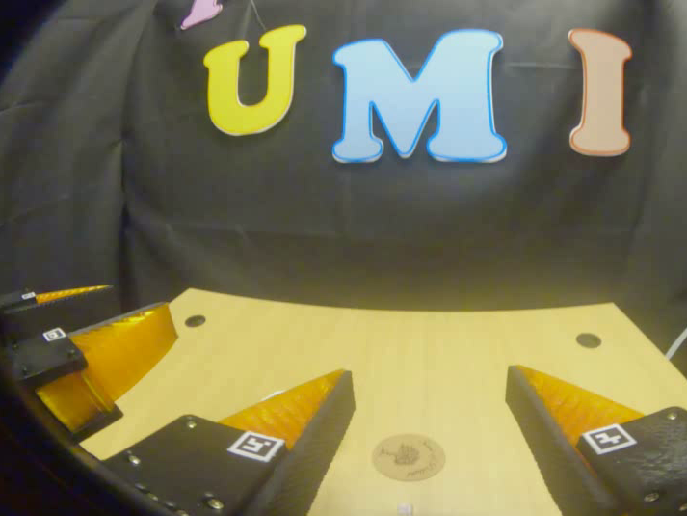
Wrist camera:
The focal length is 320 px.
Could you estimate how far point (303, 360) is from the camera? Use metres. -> 0.449 metres
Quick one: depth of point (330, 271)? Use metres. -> 0.550 metres
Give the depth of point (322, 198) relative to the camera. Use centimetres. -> 49.2 centimetres
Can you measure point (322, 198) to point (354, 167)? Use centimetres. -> 7.3 centimetres
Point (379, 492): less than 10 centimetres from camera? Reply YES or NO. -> NO
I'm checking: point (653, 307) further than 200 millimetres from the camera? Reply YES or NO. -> YES
